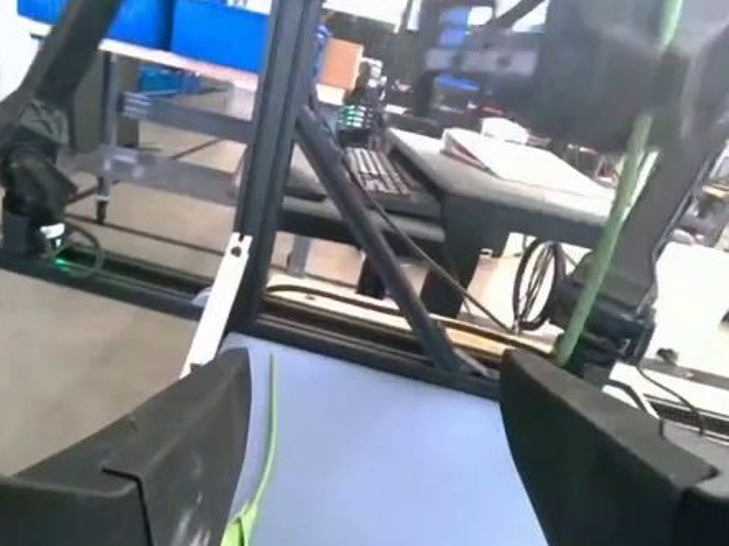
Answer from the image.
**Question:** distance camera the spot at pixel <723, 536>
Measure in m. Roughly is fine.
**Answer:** About 0.06 m

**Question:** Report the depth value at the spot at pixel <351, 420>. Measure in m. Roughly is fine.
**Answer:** About 0.47 m

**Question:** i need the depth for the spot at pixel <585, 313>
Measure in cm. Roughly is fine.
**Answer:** About 52 cm

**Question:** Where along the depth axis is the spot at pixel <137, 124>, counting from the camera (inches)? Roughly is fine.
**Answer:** About 115 in

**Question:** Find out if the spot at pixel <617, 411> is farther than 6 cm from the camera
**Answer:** Yes

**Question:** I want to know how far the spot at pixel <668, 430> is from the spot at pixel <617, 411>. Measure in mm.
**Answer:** About 7 mm

